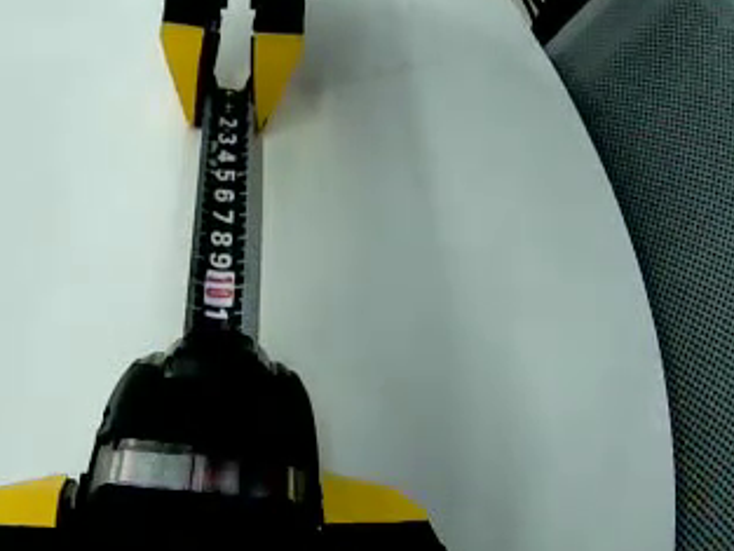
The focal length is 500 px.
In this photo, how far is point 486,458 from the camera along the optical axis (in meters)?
0.185

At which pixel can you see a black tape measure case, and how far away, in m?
(200, 493), 0.068 m

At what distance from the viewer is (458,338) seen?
8.07 inches

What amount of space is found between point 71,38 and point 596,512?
0.370 meters

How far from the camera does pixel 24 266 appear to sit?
160 mm

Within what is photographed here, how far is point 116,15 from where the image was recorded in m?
0.246

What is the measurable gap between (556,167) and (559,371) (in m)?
0.126

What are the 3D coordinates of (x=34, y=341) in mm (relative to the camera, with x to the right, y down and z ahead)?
(-118, 26, 149)

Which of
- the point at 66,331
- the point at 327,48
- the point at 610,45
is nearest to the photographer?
the point at 66,331

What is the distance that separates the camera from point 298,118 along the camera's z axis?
0.237 meters

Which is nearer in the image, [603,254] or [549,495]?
[549,495]

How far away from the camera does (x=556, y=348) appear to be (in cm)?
21.9

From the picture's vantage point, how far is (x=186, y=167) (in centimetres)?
20.4

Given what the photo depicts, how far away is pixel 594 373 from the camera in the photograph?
0.721ft

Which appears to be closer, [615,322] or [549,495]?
[549,495]

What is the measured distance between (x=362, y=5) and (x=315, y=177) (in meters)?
0.169

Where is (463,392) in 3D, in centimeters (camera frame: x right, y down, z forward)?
(4.1, 4.6, 19.4)

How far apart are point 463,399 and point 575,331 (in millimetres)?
75
